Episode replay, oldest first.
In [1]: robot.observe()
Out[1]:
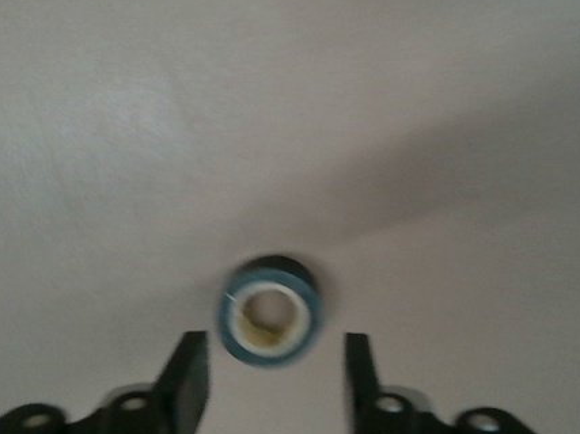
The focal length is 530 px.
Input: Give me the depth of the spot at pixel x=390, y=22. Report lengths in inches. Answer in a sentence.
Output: Along the camera's viewing axis, the spot at pixel x=390, y=22 is 9.0 inches out.
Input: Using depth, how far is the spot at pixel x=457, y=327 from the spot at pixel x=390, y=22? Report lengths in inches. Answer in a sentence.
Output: The real-world distance between the spot at pixel x=457, y=327 and the spot at pixel x=390, y=22 is approximately 6.1 inches.
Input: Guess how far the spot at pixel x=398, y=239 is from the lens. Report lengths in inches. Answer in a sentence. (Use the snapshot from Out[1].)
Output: The spot at pixel x=398, y=239 lies at roughly 10.1 inches from the camera.
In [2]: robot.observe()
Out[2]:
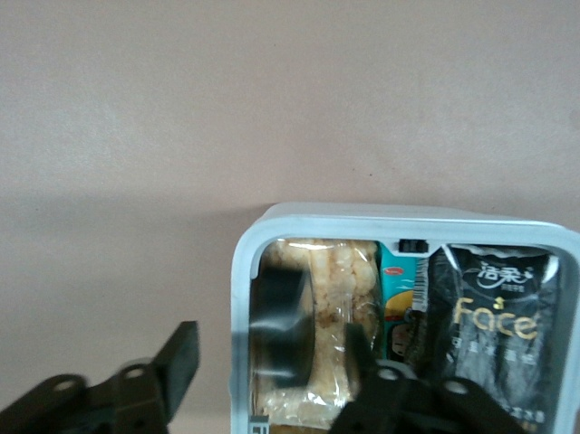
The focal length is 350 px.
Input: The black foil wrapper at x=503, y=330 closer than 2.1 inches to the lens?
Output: no
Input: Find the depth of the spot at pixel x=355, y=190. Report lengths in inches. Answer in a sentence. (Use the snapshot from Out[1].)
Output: Relative to the camera, the spot at pixel x=355, y=190 sits at a depth of 9.9 inches.
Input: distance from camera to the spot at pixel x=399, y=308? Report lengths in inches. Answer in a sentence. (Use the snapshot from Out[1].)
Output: Looking through the camera, the spot at pixel x=399, y=308 is about 10.6 inches away.
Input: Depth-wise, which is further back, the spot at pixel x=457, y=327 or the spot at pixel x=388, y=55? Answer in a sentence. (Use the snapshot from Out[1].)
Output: Of the two, the spot at pixel x=457, y=327 and the spot at pixel x=388, y=55, the farther is the spot at pixel x=457, y=327.
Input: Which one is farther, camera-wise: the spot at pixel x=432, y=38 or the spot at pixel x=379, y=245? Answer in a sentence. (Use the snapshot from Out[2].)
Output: Between the spot at pixel x=432, y=38 and the spot at pixel x=379, y=245, the object deeper in the scene is the spot at pixel x=432, y=38.
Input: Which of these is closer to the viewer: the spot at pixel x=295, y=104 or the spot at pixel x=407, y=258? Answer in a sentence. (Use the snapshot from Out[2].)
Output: In the comparison between the spot at pixel x=295, y=104 and the spot at pixel x=407, y=258, the closer to the camera is the spot at pixel x=407, y=258.
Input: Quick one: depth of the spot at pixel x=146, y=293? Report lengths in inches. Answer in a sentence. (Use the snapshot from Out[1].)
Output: The spot at pixel x=146, y=293 has a depth from the camera of 10.9 inches.
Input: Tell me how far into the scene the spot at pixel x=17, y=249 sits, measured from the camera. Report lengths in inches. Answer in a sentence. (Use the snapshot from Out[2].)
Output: The distance from the camera to the spot at pixel x=17, y=249 is 10.3 inches.
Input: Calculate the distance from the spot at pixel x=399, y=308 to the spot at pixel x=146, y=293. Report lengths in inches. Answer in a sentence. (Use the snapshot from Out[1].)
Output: From the spot at pixel x=399, y=308 to the spot at pixel x=146, y=293 it is 5.1 inches.
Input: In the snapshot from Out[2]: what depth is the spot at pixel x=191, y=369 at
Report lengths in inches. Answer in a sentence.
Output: Along the camera's viewing axis, the spot at pixel x=191, y=369 is 5.9 inches out.
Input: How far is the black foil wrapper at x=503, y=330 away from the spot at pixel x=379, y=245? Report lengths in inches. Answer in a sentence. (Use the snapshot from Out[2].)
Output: The actual distance between the black foil wrapper at x=503, y=330 and the spot at pixel x=379, y=245 is close to 2.6 inches.
